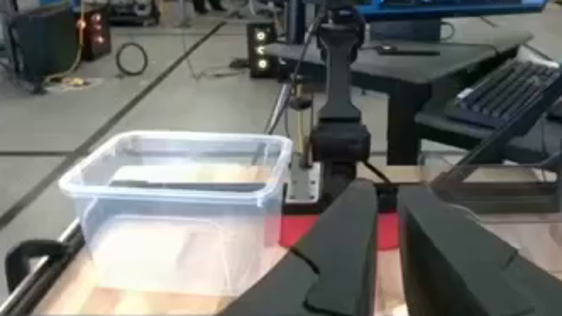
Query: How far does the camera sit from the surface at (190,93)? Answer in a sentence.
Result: The camera depth at the surface at (190,93) is 3.46 meters.
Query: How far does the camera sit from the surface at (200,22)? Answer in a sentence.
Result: The camera depth at the surface at (200,22) is 4.83 meters.
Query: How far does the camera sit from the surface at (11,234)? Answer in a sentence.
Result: The camera depth at the surface at (11,234) is 2.23 meters.
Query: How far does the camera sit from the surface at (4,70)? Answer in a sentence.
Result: The camera depth at the surface at (4,70) is 3.96 meters.
